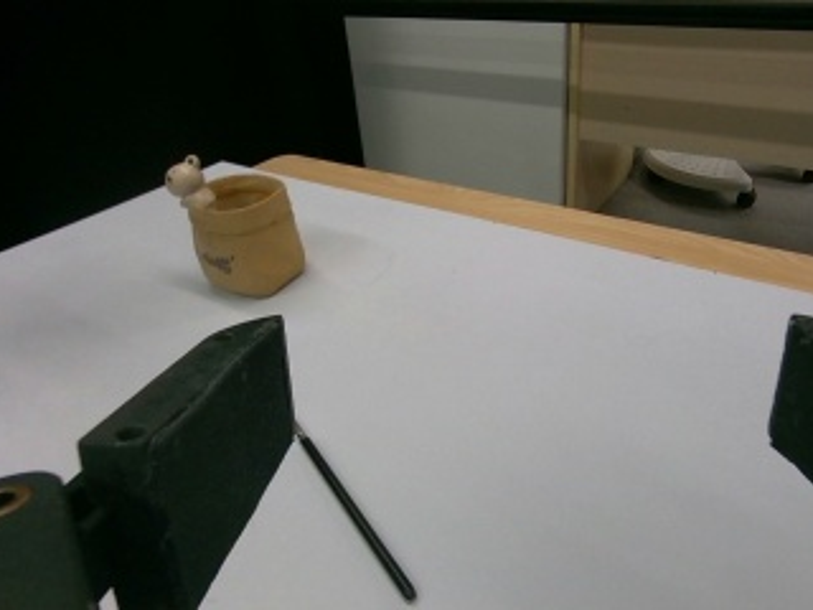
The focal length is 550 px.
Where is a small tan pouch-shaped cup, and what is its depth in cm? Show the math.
Position in the image: (247, 247)
Endpoints: (229, 176), (262, 296)
Size in pixels = sqrt((262 - 229)^2 + (296 - 176)^2) = 124 px
True size: about 10.2 cm
Distance = focal length * true size / size in pixels = 550 * 10.2 / 124 = 45.2 cm
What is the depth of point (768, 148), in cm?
133.5
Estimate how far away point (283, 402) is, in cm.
8.9
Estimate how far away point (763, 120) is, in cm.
130.6
